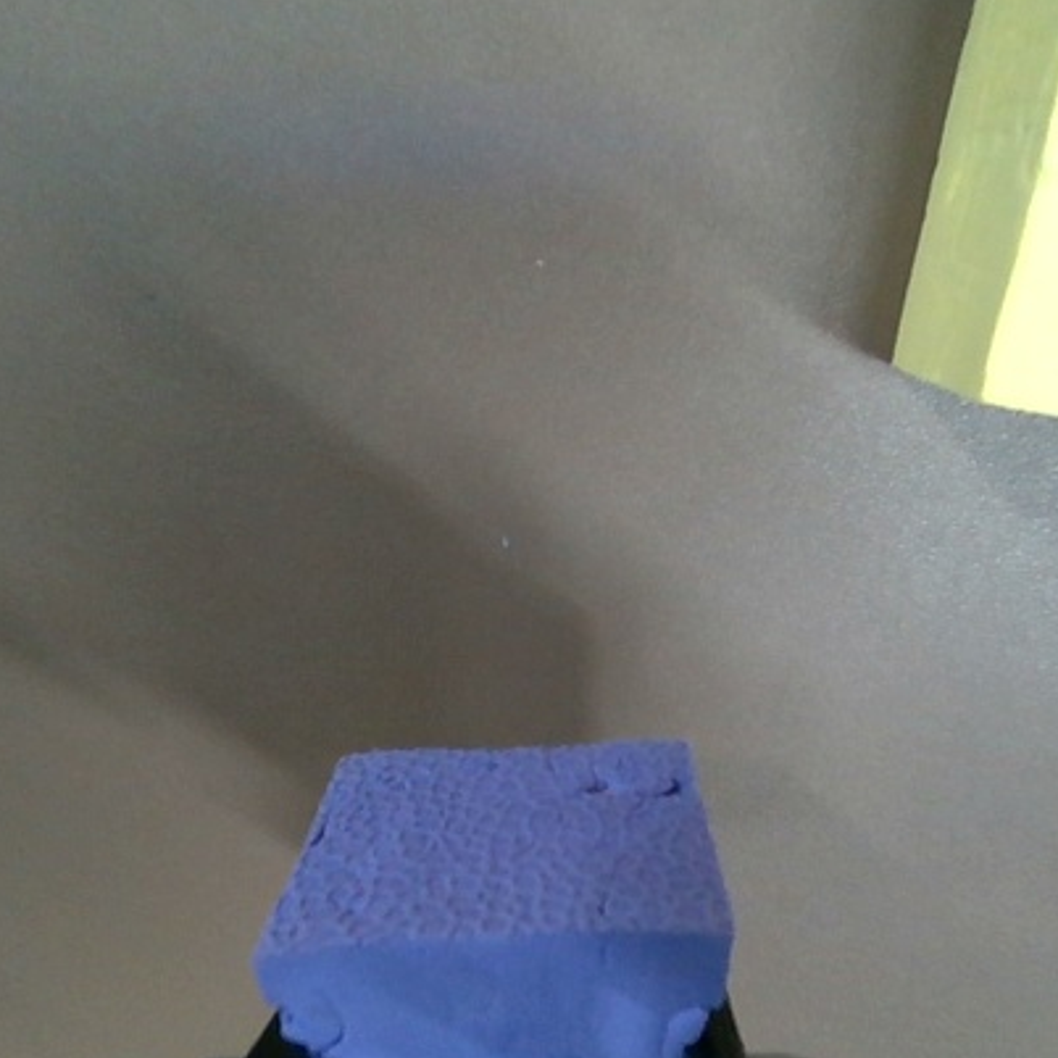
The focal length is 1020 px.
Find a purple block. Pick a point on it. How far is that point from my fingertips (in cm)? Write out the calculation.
Where the fingertips would meet: pixel (512, 996), depth ≈ 16.4 cm
Purple block: pixel (496, 951), depth ≈ 12.6 cm
Forward = object depth - fingertip depth = 12.6 - 16.4 = -3.8 cm
Right of the fingertips ≈ 0.0 cm
Down from the fingertips ≈ -1.9 cm
Total distance = sqrt(forward^2 + right^2 + down^2) = sqrt((-3.8)^2 + 0.0^2 + (-1.9)^2) = 4.2 cm
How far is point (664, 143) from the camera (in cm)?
18.5
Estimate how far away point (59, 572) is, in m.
0.219
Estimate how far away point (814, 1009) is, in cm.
23.8
